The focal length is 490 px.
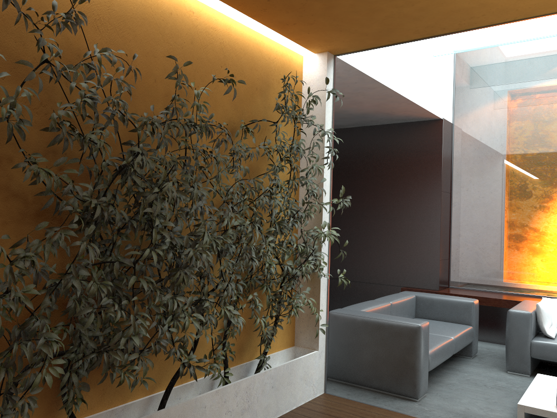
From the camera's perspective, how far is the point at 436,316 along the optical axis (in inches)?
230

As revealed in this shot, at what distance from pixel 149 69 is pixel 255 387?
2.29 m

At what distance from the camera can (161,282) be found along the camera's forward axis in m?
2.98

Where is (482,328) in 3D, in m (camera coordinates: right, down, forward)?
(2.69, 1.58, 6.49)

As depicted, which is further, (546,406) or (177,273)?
(546,406)

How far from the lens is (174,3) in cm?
320

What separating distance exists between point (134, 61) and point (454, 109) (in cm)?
557

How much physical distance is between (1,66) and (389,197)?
5.80 meters

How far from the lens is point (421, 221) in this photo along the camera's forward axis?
701cm

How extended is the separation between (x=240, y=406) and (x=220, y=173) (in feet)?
5.28

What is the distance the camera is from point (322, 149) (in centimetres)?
429

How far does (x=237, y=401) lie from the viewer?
338 cm

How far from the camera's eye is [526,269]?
6.63m

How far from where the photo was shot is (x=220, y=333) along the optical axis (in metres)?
3.59

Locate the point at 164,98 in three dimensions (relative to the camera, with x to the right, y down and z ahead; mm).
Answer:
(-728, -705, 3137)

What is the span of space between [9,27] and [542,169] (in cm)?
640

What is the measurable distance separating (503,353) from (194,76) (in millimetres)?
4904

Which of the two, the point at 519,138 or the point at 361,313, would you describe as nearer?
the point at 361,313

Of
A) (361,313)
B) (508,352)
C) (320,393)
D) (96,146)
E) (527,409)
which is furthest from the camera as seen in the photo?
(508,352)

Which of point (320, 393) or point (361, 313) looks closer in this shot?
point (320, 393)

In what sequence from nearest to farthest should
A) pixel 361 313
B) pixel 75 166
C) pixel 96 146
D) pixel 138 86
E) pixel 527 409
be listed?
pixel 96 146 → pixel 75 166 → pixel 138 86 → pixel 527 409 → pixel 361 313

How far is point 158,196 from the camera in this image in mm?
2449

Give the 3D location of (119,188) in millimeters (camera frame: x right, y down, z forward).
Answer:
(-927, -118, 2875)
